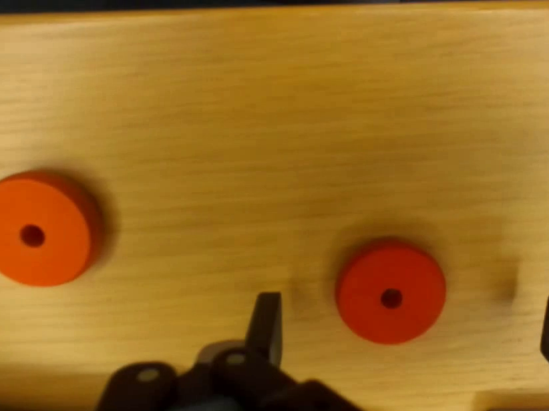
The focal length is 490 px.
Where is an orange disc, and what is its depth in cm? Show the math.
Location: (36, 221)
Endpoints: (38, 171), (38, 285)
Span in the image = 285 − 171 = 114 px
Real span ≈ 3.7 cm
Depth = focal length × real span / span in the image = 490 × 3.7 / 114 = 15.9 cm
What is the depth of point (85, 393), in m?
0.182
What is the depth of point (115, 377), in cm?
10.7
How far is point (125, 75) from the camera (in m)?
0.147
